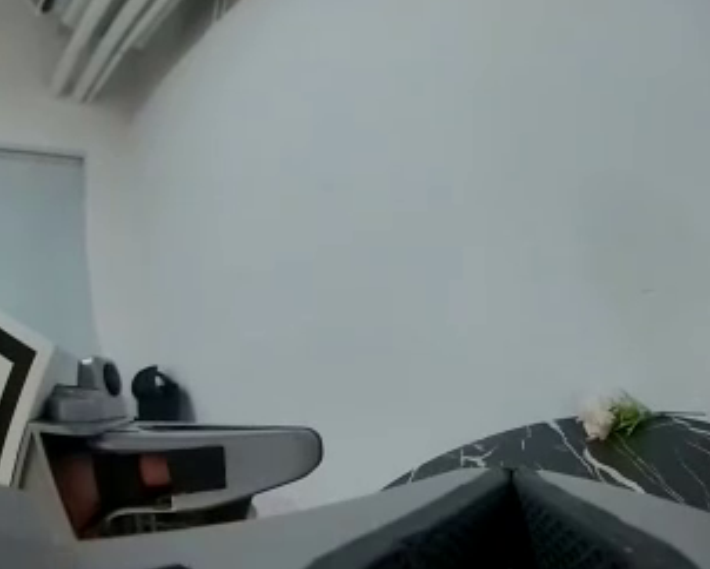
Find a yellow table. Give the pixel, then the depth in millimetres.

I don't see a yellow table.

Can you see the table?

yes

